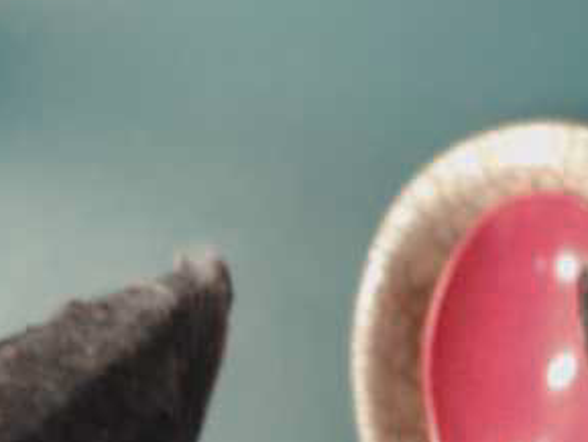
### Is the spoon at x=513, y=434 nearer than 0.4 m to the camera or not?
Yes.

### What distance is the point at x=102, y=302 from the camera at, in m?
Approximately 0.138 m.

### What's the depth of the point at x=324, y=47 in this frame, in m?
Approximately 0.295 m.

